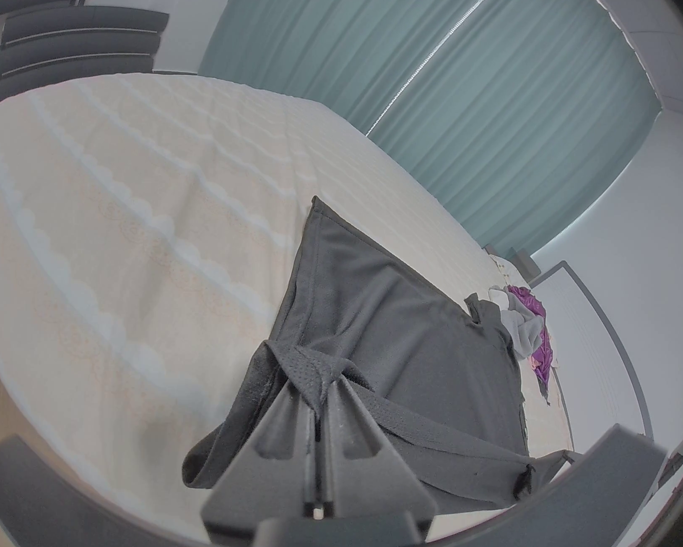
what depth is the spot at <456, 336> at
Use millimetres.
309 mm.
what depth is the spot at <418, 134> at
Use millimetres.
1318 mm.
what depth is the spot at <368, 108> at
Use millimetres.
1289 mm.
